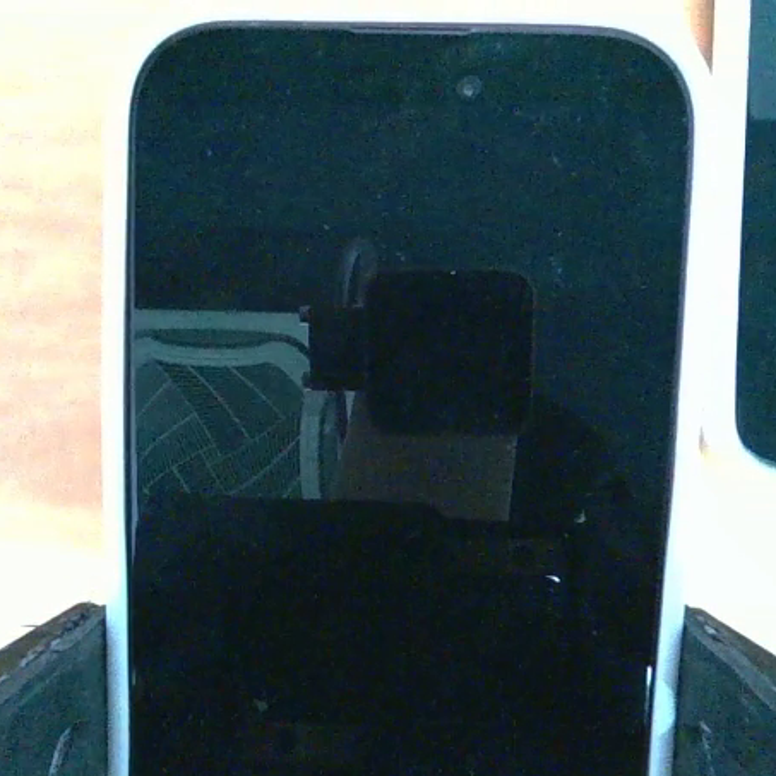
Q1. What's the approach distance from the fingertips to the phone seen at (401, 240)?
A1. 0.017 m

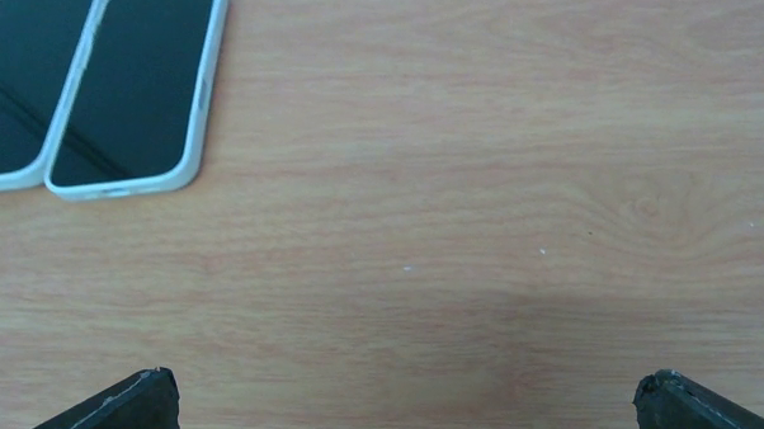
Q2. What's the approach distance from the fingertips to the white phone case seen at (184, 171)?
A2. 0.151 m

